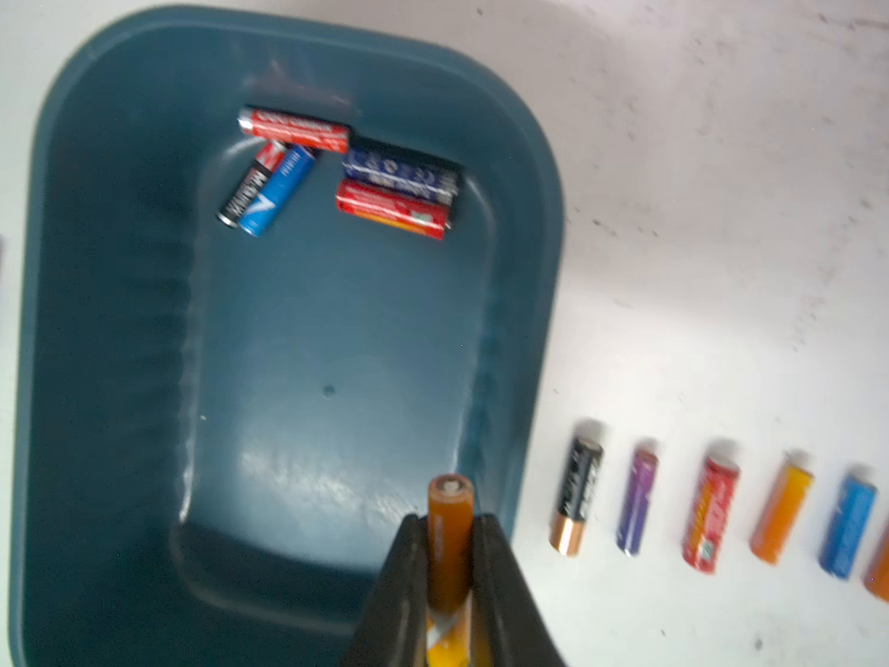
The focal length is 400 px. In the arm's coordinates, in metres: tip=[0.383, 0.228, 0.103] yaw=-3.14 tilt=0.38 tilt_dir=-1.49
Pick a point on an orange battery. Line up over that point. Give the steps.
Orange battery: at (448, 548)
Where the gripper would land: (441, 537)
Offset right in the picture ≈ 0.001 m
Offset up in the picture ≈ 0.005 m (measured in the arm's xy plane; from this camera angle, the point appears below the landing spot)
Picture right, in the arm's axes = (cos(yaw), sin(yaw)) = (cos(-3.14), sin(-3.14)) = (-1.000, -0.002)
Picture up, in the arm's axes = (-sin(yaw), cos(yaw)) = (0.002, -1.000)
Move = offset right × picture right + offset up × picture up = 0.001 × (-1.000, -0.002) + 0.005 × (0.002, -1.000) = (-0.001, -0.005) m
New position = tip + move = (0.383, 0.228) + (-0.001, -0.005) = (0.382, 0.223) m
Distance to move = √((-0.001)² + (-0.005)²) = 0.005 m
Lined up already (within 0.02 m)? 0.005 < 0.02, so yes
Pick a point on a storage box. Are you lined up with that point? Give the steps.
Storage box: at (301, 356)
Where the gripper would land: (441, 537)
Offset right in the picture ≈ -0.068 m
Offset up in the picture ≈ 0.023 m
Picture right, in the arm's axes = (cos(yaw), sin(yaw)) = (cos(-3.14), sin(-3.14)) = (-1.000, -0.002)
Picture up, in the arm's axes = (-sin(yaw), cos(yaw)) = (0.002, -1.000)
Move = offset right × picture right + offset up × picture up = -0.068 × (-1.000, -0.002) + 0.023 × (0.002, -1.000) = (0.068, -0.023) m
New position = tip + move = (0.383, 0.228) + (0.068, -0.023) = (0.451, 0.205) m
Distance to move = √(0.068² + (-0.023)²) = 0.072 m
Lined up (within 0.02 m)? 0.072 ≥ 0.02, so no
